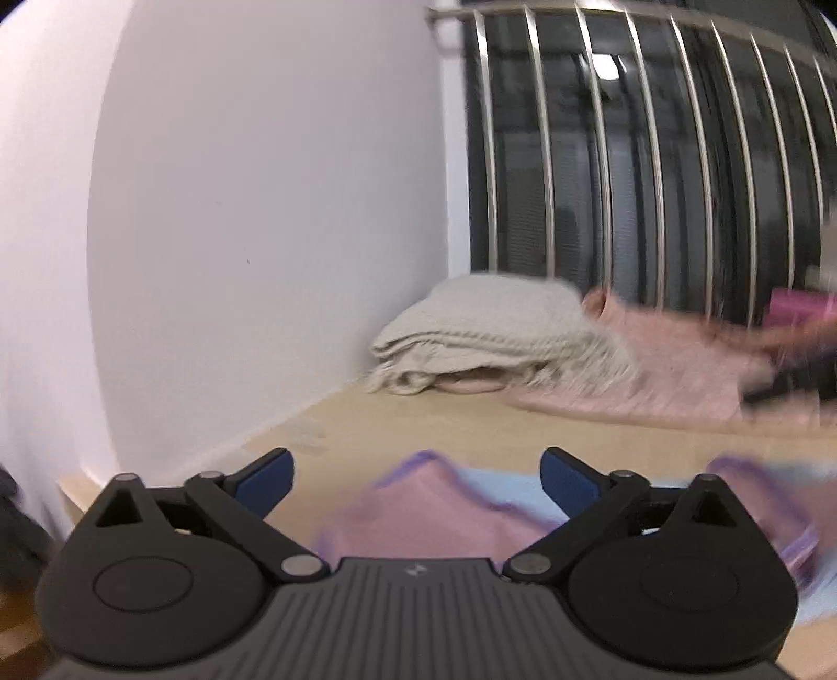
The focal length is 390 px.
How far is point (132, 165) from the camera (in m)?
0.204
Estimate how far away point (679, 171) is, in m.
0.718
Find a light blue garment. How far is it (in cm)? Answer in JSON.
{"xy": [504, 487], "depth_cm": 24.7}
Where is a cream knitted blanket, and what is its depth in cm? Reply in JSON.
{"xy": [524, 327], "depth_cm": 46.5}
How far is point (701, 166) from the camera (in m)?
0.668
